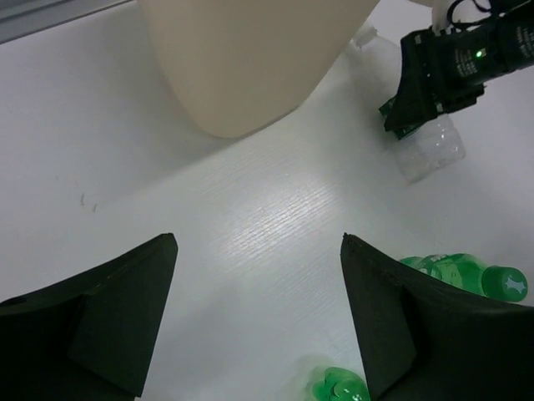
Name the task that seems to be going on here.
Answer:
picking up bottles
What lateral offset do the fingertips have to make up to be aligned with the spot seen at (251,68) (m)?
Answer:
left by 0.007
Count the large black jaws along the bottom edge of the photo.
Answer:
two
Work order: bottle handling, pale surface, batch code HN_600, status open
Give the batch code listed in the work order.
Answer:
HN_600
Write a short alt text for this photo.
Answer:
Robot grippers and plastic bottles on a white surface
